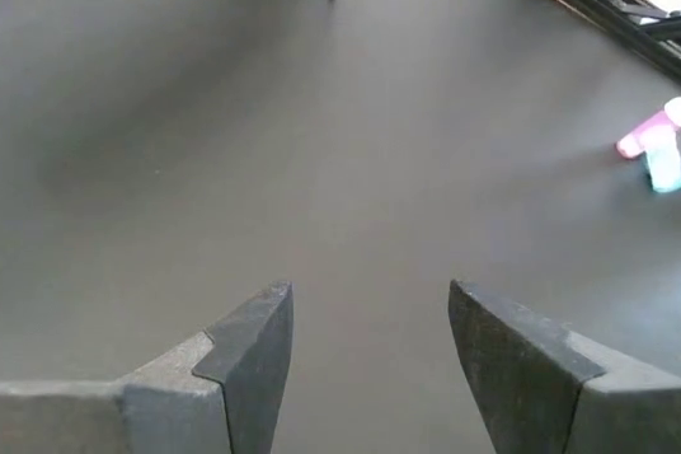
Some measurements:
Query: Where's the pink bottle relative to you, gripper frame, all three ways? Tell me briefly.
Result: 30.1 centimetres to the right, 2.6 centimetres up and 28.2 centimetres forward, relative to the hand.
